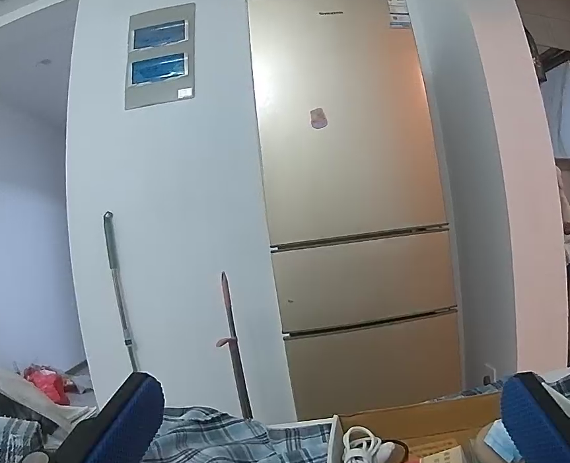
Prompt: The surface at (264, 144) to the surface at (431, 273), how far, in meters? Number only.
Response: 0.613

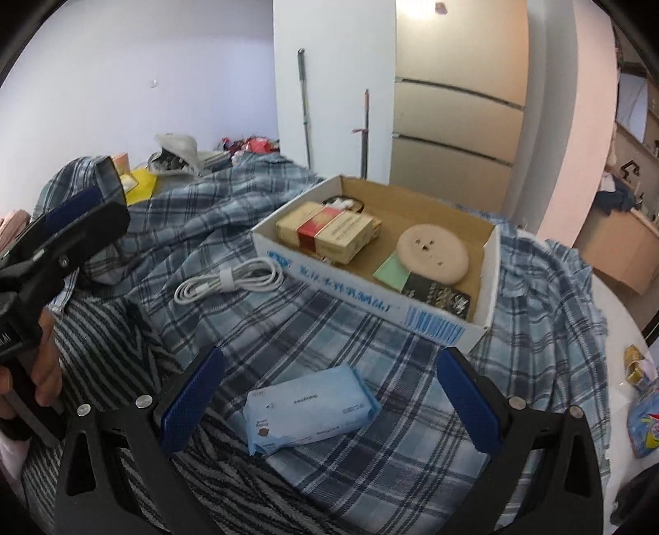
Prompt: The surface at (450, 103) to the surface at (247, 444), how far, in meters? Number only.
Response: 1.088

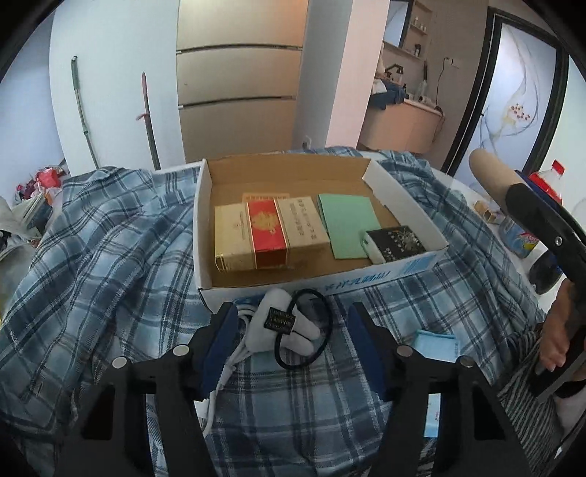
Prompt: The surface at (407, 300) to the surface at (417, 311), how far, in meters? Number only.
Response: 0.016

